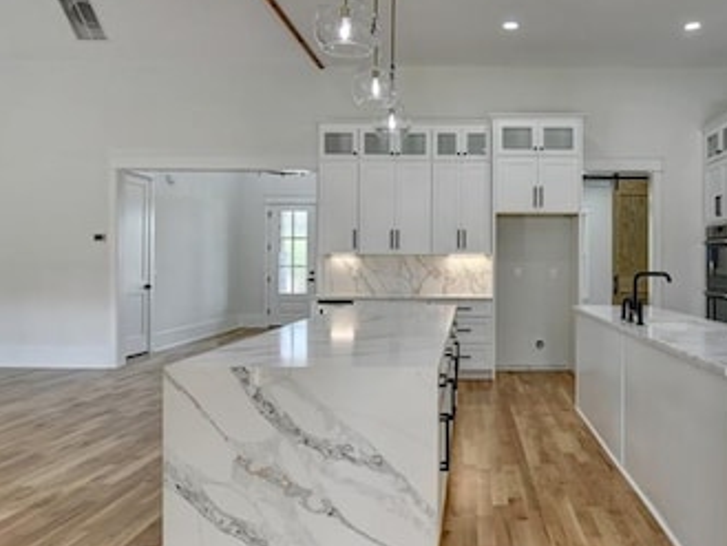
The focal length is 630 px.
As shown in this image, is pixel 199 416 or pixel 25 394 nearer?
pixel 199 416

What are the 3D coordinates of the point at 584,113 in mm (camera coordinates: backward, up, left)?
(-6806, 1816, -2533)

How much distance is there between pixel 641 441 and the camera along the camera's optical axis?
311cm

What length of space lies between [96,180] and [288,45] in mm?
2750

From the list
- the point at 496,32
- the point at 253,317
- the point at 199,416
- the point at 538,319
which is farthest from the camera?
the point at 253,317

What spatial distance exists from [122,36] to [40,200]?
7.10 ft

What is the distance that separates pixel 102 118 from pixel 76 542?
5830 millimetres

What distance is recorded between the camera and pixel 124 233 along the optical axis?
8.24 m

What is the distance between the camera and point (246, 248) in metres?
11.5

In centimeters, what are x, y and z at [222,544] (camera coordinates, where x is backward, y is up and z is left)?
(-222, -91, 46)

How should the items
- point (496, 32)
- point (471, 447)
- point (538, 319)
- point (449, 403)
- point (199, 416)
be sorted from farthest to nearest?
1. point (538, 319)
2. point (496, 32)
3. point (471, 447)
4. point (449, 403)
5. point (199, 416)

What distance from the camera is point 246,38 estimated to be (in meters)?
6.97

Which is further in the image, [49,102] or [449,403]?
[49,102]

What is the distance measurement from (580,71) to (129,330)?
6381mm

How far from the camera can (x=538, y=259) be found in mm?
7191

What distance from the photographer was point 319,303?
22.3 ft

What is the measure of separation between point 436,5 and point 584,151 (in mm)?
2489

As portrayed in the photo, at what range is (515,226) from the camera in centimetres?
722

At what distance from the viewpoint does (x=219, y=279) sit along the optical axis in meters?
11.0

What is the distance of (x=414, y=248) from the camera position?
680 centimetres

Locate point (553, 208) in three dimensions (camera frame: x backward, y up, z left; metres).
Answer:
(-6.50, 0.69, -2.06)

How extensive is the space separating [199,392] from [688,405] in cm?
189
